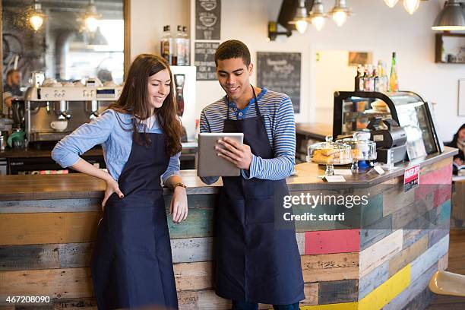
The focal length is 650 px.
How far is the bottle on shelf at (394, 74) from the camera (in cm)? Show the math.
Opposite edges: (393, 51), (393, 91)
Physical span ≈ 28.7 cm
Apparent span = 91 - 51 = 40 px
Depth = focal length * physical span / apparent span = 650 * 28.7 / 40 = 466.4 cm
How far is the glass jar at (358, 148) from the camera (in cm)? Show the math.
Opposite edges: (349, 136), (366, 170)
Physical span ≈ 21.4 cm
Apparent span = sqrt((366 - 349)^2 + (170 - 136)^2) = 38 px
Depth = focal length * physical span / apparent span = 650 * 21.4 / 38 = 366.1 cm
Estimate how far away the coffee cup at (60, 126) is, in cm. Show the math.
Opposite edges: (50, 125), (67, 125)
Physical span ≈ 16.1 cm
Apparent span = 67 - 50 = 17 px
Depth = focal length * physical span / apparent span = 650 * 16.1 / 17 = 615.6 cm
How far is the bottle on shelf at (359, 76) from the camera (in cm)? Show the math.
Opposite edges: (360, 65), (356, 91)
Physical span ≈ 17.8 cm
Apparent span = sqrt((360 - 356)^2 + (91 - 65)^2) = 26 px
Depth = focal length * physical span / apparent span = 650 * 17.8 / 26 = 445.0 cm
